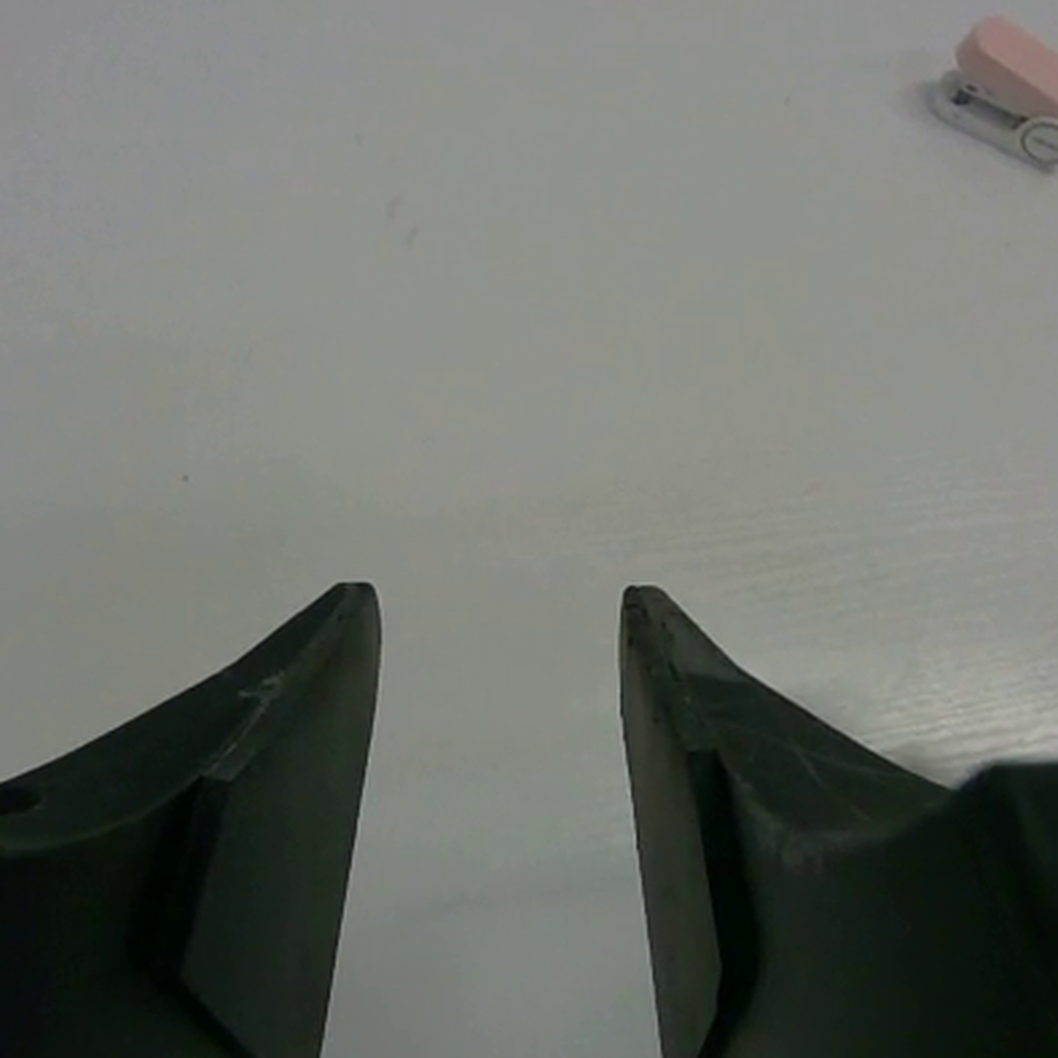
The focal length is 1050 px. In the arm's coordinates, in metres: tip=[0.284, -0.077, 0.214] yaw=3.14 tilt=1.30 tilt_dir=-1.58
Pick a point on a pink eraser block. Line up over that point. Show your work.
Pink eraser block: pixel (1021, 87)
Where the gripper would land: (510, 799)
Offset right in the image ≈ 0.210 m
Offset up in the image ≈ 0.277 m
Image right, in the arm's axes = (cos(yaw), sin(yaw)) = (cos(3.14), sin(3.14)) = (-1.000, 0.002)
Image up, in the arm's axes = (-sin(yaw), cos(yaw)) = (-0.002, -1.000)
Move = offset right * image right + offset up * image up = 0.210 * (-1.000, 0.002) + 0.277 * (-0.002, -1.000) = (-0.211, -0.277) m
New position = tip + move = (0.284, -0.077) + (-0.211, -0.277) = (0.073, -0.354) m
Length of the move = sqrt((-0.211)^2 + (-0.277)^2) = 0.348 m
Lined up before the move (within 0.02 m)? 0.348 >= 0.02, so no
